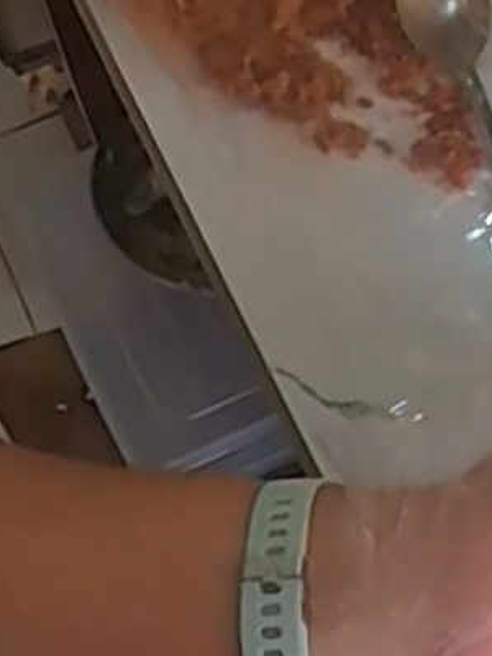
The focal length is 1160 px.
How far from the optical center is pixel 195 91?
478 millimetres

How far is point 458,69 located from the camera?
478 mm

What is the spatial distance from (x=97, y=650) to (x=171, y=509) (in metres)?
0.04

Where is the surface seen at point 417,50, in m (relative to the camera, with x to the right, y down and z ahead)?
(0.071, -0.115, 0.479)

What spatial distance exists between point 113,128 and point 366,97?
1.364 feet

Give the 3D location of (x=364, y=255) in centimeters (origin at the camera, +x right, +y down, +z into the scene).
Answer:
(4.7, -2.8, 45.0)

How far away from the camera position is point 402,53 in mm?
482

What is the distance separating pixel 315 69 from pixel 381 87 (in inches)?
1.12

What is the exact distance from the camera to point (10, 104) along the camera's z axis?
4.730 ft

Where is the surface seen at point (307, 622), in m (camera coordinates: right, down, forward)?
(0.015, 0.069, 0.271)

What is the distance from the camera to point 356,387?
0.43 meters

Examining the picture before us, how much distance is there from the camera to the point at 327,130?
0.47 m

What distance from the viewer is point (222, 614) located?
0.896 feet

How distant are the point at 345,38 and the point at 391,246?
10.1 cm

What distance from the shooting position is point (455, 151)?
1.542 feet

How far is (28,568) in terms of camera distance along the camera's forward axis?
0.28 meters

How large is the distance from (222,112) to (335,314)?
0.328ft

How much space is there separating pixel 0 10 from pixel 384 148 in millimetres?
437
